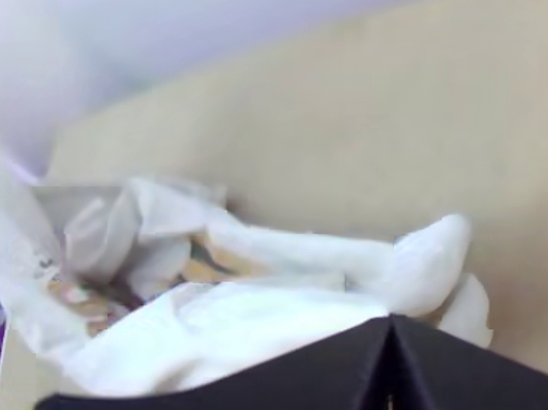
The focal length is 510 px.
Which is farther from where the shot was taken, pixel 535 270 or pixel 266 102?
pixel 266 102

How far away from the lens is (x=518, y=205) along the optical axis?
1.092 feet

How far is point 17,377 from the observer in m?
0.686

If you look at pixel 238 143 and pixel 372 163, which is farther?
pixel 238 143

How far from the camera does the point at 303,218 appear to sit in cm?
44.9

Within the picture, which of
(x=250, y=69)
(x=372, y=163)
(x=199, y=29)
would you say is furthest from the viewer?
(x=199, y=29)

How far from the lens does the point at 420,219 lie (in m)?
0.378

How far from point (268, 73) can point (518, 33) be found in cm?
27.9

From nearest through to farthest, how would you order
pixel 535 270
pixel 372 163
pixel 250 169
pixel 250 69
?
pixel 535 270
pixel 372 163
pixel 250 169
pixel 250 69

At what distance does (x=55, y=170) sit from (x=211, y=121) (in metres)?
0.390

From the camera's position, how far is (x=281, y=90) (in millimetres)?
539

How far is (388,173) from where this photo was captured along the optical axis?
41.2cm

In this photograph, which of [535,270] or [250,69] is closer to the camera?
[535,270]

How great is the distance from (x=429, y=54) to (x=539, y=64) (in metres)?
0.106

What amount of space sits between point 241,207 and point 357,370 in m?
0.438

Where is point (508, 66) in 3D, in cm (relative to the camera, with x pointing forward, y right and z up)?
(38.0, 18.9, 11.6)

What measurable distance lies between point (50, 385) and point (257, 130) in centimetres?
44.0

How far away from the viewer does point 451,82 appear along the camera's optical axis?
16.12 inches

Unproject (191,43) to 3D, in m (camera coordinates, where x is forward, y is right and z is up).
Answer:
(0.732, -0.129, 0.235)

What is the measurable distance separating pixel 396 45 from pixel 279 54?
5.96 inches

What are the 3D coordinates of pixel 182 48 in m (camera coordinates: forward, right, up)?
(0.744, -0.145, 0.232)

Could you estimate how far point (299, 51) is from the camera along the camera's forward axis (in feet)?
1.803

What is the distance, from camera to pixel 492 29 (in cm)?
40.5
